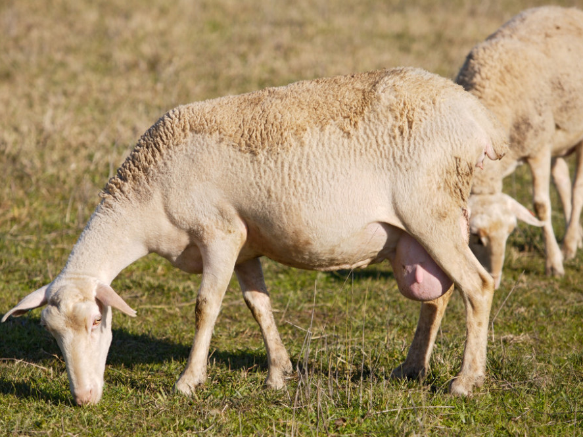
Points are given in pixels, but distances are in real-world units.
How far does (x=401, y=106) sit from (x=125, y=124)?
1178 centimetres

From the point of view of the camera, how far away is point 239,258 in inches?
366

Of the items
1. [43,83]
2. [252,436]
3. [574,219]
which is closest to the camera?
[252,436]

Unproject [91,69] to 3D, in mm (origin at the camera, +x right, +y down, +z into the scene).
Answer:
(-3215, -2390, 23499)

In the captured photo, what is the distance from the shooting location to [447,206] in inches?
326

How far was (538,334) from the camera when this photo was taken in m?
11.0

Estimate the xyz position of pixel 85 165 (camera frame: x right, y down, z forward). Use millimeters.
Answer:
(-2413, -625, 17132)

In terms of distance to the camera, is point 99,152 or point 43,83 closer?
point 99,152

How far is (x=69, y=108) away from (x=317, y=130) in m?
12.6

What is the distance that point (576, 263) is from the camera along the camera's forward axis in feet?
48.4

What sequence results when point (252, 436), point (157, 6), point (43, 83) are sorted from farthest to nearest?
point (157, 6), point (43, 83), point (252, 436)

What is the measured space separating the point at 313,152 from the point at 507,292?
495cm

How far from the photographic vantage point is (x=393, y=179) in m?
8.26

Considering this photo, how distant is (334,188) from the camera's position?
8342 mm

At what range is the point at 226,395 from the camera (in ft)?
28.4

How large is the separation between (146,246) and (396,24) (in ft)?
73.0

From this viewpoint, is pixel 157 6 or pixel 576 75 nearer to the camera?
pixel 576 75

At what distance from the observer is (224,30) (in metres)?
27.9

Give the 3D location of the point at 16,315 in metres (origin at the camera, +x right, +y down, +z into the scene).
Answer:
(-1.63, 0.57, 8.66)

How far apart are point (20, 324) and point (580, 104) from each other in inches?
265

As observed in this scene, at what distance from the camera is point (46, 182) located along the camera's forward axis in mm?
16229

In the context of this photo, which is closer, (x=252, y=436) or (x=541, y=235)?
(x=252, y=436)

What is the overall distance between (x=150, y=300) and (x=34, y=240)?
218 cm
